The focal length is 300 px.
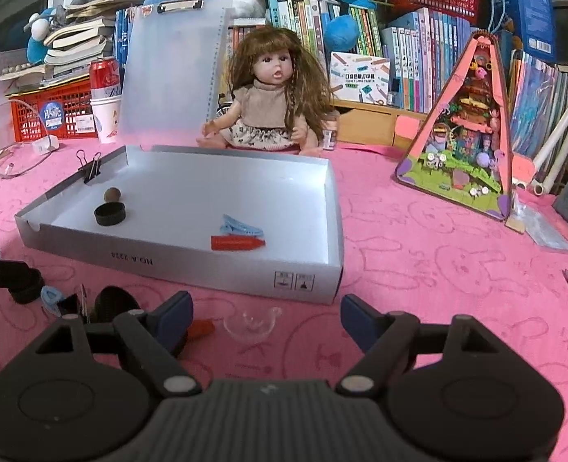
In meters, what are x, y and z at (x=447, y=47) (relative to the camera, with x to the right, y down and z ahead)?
(0.350, -0.381, 0.489)

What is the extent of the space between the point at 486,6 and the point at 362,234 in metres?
0.668

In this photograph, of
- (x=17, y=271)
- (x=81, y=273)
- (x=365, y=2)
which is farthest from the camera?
(x=365, y=2)

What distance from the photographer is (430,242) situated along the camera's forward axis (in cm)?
29.7

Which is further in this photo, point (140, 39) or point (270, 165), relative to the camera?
point (140, 39)

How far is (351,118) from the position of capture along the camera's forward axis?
559 mm

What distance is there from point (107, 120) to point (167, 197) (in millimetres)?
361

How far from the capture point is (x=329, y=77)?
21.21 inches

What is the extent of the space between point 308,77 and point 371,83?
0.142 m

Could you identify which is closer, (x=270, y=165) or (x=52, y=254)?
(x=52, y=254)

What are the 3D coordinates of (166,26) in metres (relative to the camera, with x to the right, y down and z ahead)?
(-0.236, -0.417, 0.486)

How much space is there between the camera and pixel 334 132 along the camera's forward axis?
21.15 inches

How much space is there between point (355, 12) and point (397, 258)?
539 millimetres

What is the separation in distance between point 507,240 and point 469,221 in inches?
2.34

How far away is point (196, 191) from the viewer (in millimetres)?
348

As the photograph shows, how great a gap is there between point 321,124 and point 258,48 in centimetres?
17.2

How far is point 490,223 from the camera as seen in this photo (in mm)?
347

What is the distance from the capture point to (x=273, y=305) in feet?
0.689

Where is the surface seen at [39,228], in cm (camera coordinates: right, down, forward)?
(-21.8, -0.1, 20.8)

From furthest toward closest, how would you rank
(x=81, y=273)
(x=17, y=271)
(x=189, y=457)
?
(x=81, y=273)
(x=17, y=271)
(x=189, y=457)

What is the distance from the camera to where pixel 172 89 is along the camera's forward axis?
0.519 metres

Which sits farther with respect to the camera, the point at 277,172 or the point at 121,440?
the point at 277,172

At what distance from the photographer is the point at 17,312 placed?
162mm
